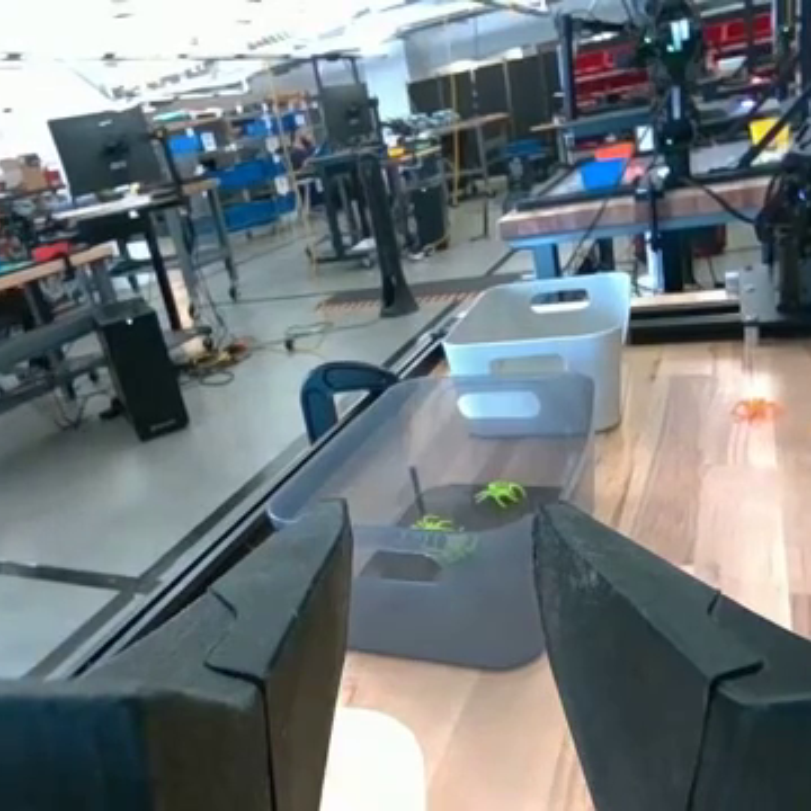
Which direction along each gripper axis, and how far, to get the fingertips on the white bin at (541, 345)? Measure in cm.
Shift 10.5 centimeters right, 8.2 centimeters down and 42.6 centimeters forward.
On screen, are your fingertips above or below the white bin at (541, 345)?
In the picture, the fingertips are below the white bin at (541, 345).
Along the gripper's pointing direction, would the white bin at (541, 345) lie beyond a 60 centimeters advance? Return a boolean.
False
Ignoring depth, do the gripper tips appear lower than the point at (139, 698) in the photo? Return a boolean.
False.
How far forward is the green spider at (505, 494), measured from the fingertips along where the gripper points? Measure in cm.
Looks like 34.2 centimeters.
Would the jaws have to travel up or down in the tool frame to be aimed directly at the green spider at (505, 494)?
You'd move down.
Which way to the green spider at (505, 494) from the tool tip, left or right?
I'd say right.
